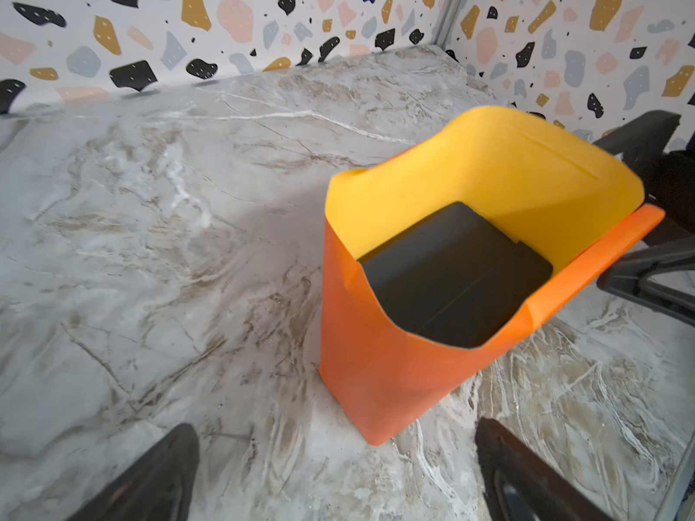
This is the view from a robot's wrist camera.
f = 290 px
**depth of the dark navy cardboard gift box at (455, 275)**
178 mm, roughly.

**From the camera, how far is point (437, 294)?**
That's 170 mm.

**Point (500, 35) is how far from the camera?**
Around 654 mm.

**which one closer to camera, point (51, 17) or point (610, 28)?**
Point (51, 17) is closer to the camera.

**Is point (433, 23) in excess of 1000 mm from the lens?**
no

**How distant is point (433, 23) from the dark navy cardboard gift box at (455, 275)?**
767 mm

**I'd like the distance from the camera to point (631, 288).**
129 mm, roughly.

